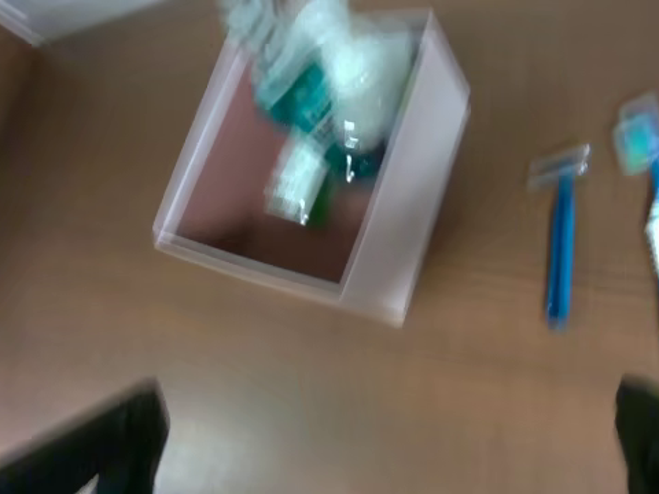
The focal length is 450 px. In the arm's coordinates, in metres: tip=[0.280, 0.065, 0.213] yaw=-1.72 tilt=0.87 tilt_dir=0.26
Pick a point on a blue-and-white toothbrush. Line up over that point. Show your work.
Blue-and-white toothbrush: at (640, 131)
Going straight down, the gripper lands at: (531, 408)
Error right in the picture ≈ 0.095 m
Error up in the picture ≈ 0.185 m
Picture right, in the arm's axes = (cos(yaw), sin(yaw)) = (cos(-1.72), sin(-1.72)) = (-0.149, -0.989)
Picture up, in the arm's axes = (-sin(yaw), cos(yaw)) = (0.989, -0.149)
Move = error right · picture right + error up · picture up = 0.095 · (-0.149, -0.989) + 0.185 · (0.989, -0.149) = (0.169, -0.122) m
New position = tip + move = (0.280, 0.065) + (0.169, -0.122) = (0.449, -0.057) m
Length of the move = √(0.169² + (-0.122)²) = 0.208 m
Lined up before the move (within 0.02 m)? 0.208 ≥ 0.02, so no
